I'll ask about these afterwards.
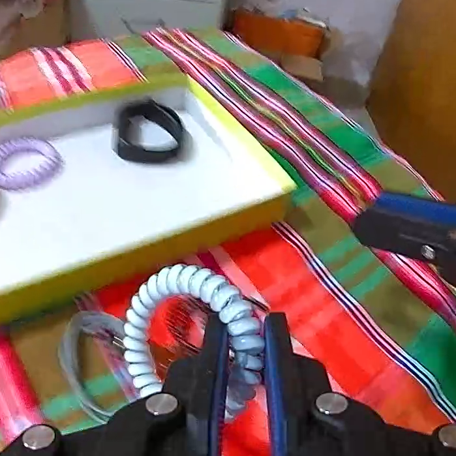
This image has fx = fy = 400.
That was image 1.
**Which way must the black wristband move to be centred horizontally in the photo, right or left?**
right

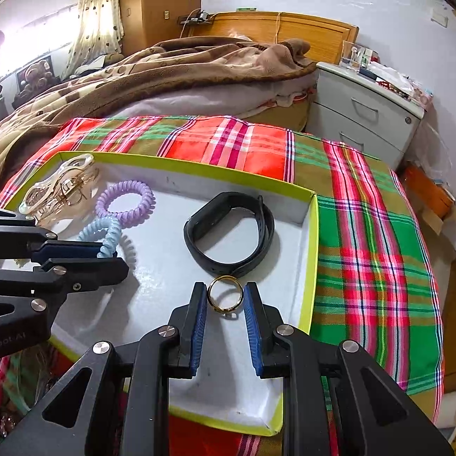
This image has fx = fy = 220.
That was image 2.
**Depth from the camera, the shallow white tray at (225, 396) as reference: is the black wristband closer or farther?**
farther

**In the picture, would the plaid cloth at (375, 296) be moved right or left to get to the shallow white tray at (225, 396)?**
left

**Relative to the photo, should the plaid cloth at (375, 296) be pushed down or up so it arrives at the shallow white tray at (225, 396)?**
down

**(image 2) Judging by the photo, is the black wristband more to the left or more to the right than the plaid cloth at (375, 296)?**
left

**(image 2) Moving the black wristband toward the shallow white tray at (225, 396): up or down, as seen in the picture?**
down

